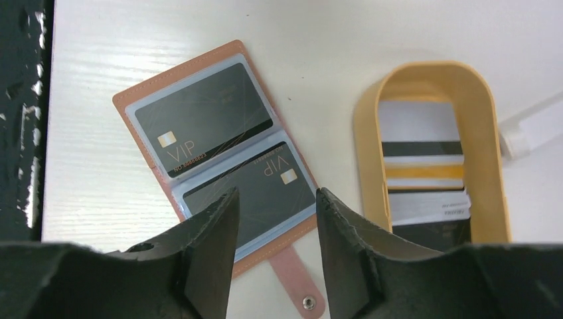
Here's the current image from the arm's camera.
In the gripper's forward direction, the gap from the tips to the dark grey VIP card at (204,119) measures 7 cm.
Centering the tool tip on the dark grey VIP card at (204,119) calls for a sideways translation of 5 cm to the left.
